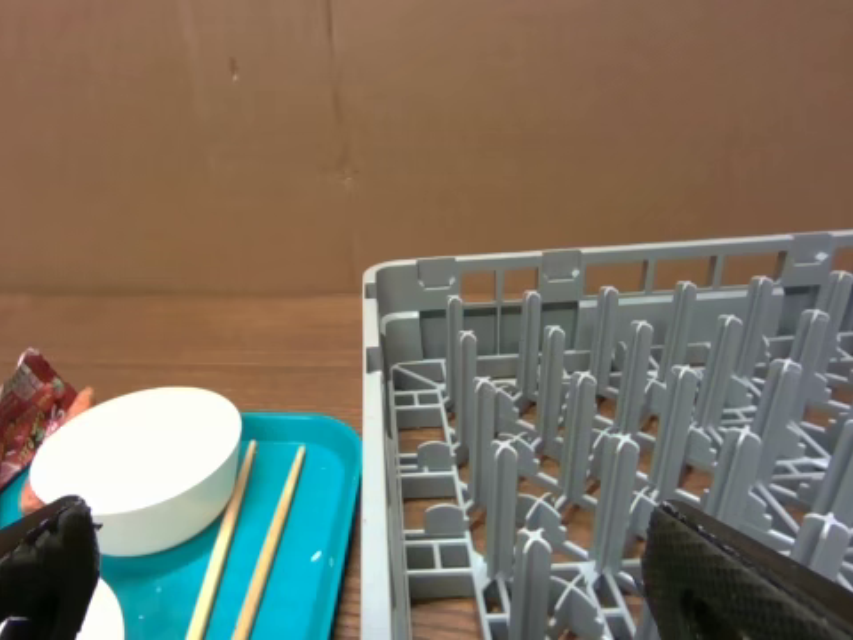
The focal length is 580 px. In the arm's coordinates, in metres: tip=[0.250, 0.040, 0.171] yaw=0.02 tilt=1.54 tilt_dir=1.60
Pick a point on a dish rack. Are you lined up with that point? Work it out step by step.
Dish rack: pixel (631, 340)
Going straight down, the gripper lands: below the picture
Gap right in the picture ≈ 0.161 m
Gap up in the picture ≈ 0.259 m
Picture right, in the arm's axes = (cos(yaw), sin(yaw)) = (cos(0.02), sin(0.02)) = (1.000, 0.020)
Picture up, in the arm's axes = (-sin(yaw), cos(yaw)) = (-0.020, 1.000)
Move = gap right × picture right + gap up × picture up = 0.161 × (1.000, 0.020) + 0.259 × (-0.020, 1.000) = (0.156, 0.262) m
Target = tip + move = (0.250, 0.040) + (0.156, 0.262) = (0.406, 0.302) m
Distance to move = √(0.156² + 0.262²) = 0.305 m
Lined up (within 0.02 m)? 0.305 ≥ 0.02, so no
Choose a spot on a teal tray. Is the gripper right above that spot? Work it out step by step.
Teal tray: pixel (153, 580)
Going straight down, the gripper lands: below the picture
Gap right in the picture ≈ -0.129 m
Gap up in the picture ≈ 0.142 m
Picture right, in the arm's axes = (cos(yaw), sin(yaw)) = (cos(0.02), sin(0.02)) = (1.000, 0.020)
Picture up, in the arm's axes = (-sin(yaw), cos(yaw)) = (-0.020, 1.000)
Move = gap right × picture right + gap up × picture up = -0.129 × (1.000, 0.020) + 0.142 × (-0.020, 1.000) = (-0.132, 0.139) m
Target = tip + move = (0.250, 0.040) + (-0.132, 0.139) = (0.118, 0.179) m
Distance to move = √((-0.132)² + 0.139²) = 0.192 m
Lined up (within 0.02 m)? 0.192 ≥ 0.02, so no
